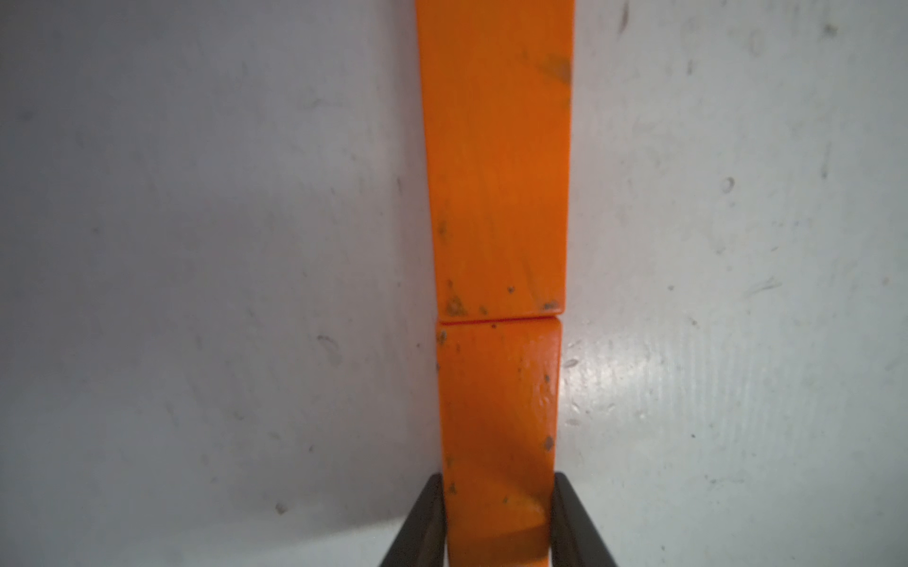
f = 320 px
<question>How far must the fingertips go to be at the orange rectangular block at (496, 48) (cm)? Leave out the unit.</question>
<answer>10.2</answer>
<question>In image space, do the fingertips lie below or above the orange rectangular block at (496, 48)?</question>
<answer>below</answer>
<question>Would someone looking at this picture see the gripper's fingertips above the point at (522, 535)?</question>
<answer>yes</answer>
